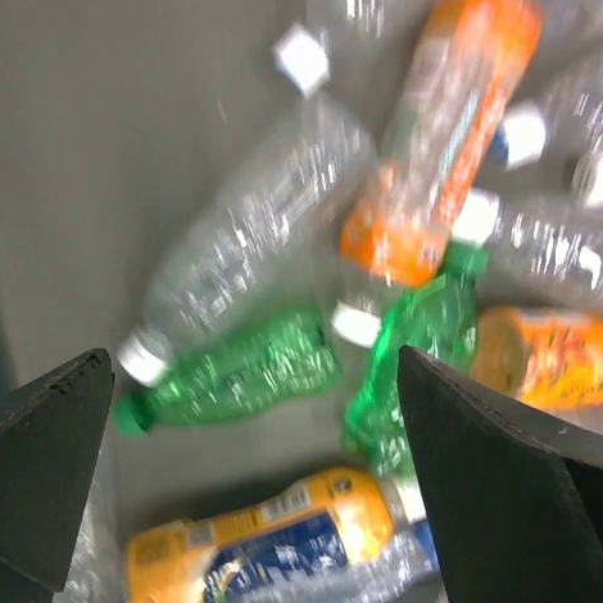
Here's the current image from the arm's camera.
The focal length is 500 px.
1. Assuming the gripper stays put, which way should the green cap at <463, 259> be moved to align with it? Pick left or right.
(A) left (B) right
A
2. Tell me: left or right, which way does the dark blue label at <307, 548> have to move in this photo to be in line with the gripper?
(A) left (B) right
A
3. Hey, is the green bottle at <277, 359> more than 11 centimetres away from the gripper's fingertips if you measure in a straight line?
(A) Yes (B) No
A
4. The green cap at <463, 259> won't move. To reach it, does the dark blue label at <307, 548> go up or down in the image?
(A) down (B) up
B
